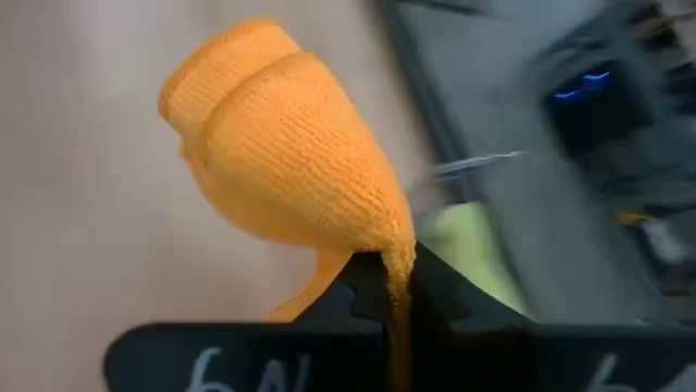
Operator: closer one? pixel column 526, row 46 / the orange towel at column 288, row 163
A: the orange towel at column 288, row 163
B: pixel column 526, row 46
Robot: A
Operator: Quick sanity check: pixel column 243, row 340 more than 5 cm out from the camera?
A: Yes
B: No
Robot: B
Operator: pixel column 548, row 195 further from lens than pixel column 108, row 338
A: Yes
B: No
Robot: A
Operator: Please compare pixel column 179, row 105 and pixel column 153, row 206 and say which is nearer to the camera.
A: pixel column 179, row 105
B: pixel column 153, row 206
Robot: A
Operator: Work out how far pixel column 300, row 199 is from the camera's viewpoint.
A: 13 cm
B: 18 cm
C: 7 cm
D: 9 cm
Robot: D
Operator: From pixel column 526, row 46, how far is the orange towel at column 288, row 163?
A: 744 cm
B: 501 cm
C: 227 cm
D: 337 cm
Robot: D
